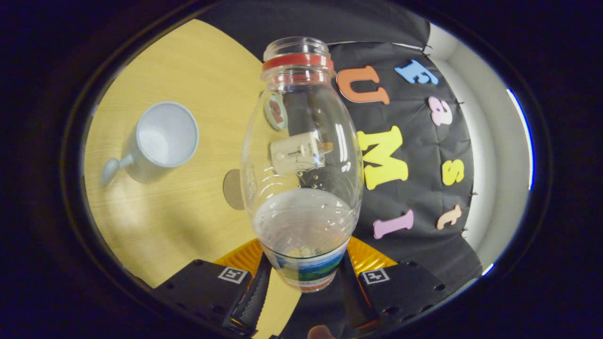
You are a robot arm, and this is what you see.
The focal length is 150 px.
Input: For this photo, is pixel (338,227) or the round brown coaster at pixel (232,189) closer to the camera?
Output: Pixel (338,227).
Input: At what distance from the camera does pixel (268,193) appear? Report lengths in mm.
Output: About 73 millimeters.
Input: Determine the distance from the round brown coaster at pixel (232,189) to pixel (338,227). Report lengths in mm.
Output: About 324 millimeters.
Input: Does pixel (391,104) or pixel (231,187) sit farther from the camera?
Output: Pixel (391,104).
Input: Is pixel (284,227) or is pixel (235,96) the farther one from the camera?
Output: Pixel (235,96).
